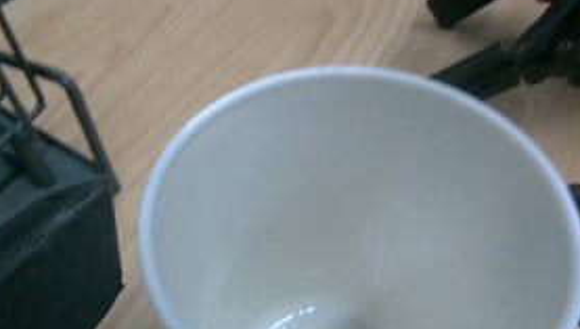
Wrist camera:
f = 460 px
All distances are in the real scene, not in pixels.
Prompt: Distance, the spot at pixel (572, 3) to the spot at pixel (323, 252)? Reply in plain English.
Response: Around 0.158 m.

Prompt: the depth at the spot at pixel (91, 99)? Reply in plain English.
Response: Looks like 0.250 m.

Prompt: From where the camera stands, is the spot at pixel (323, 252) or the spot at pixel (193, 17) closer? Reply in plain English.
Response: The spot at pixel (323, 252), I think.

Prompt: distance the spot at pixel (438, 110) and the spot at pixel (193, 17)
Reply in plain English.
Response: About 0.241 m.

